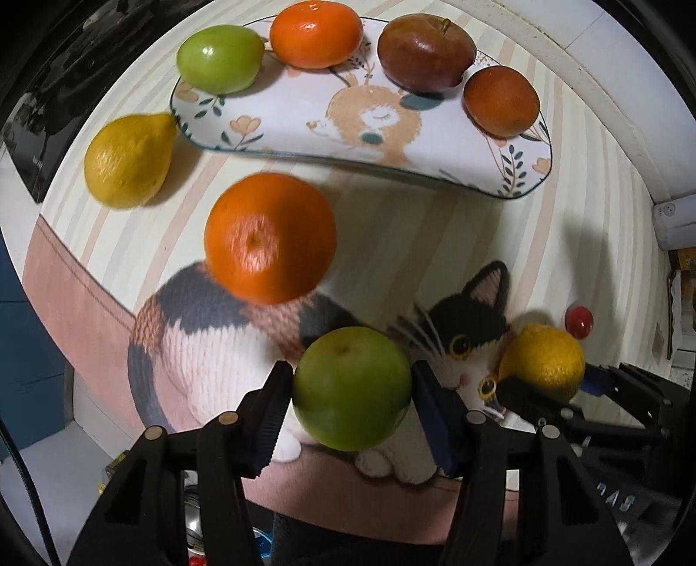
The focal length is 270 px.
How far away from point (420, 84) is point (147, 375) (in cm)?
26.5

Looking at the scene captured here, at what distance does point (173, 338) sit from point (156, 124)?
130 mm

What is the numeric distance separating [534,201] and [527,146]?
1.74 inches

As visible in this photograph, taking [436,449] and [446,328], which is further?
[446,328]

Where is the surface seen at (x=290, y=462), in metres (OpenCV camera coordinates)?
(-0.038, 0.106, 0.144)

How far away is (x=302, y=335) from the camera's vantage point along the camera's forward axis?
147 mm

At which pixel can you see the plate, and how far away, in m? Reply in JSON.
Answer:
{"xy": [435, 152], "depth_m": 0.147}

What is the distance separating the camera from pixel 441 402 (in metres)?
0.085

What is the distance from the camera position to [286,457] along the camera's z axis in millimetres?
143

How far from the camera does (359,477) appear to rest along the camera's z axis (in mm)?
148

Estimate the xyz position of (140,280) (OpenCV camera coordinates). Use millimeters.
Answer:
(-139, -10, 137)

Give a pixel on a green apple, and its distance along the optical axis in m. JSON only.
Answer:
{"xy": [352, 387], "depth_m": 0.093}

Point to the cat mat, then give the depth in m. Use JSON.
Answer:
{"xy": [196, 347], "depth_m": 0.140}

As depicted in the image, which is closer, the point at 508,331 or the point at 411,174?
the point at 411,174

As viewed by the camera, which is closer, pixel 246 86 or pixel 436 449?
pixel 436 449

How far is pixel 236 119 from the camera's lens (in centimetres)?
13.5

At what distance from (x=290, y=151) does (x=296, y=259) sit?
0.062 metres

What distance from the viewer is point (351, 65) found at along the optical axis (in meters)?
0.144

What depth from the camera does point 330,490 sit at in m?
0.146

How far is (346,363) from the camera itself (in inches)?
3.79
